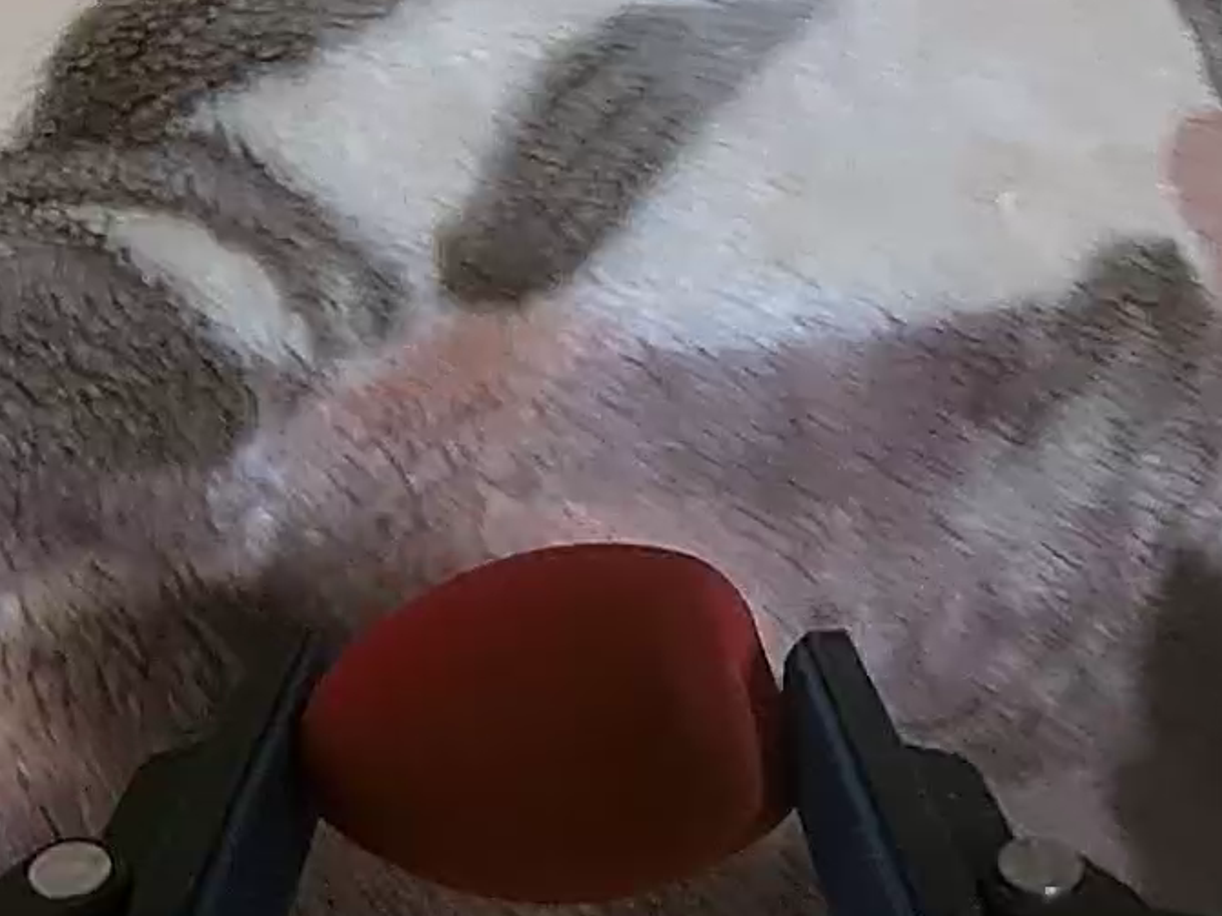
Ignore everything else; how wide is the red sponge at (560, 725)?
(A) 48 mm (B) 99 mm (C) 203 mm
A
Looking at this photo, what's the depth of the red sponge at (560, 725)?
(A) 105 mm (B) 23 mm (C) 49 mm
A
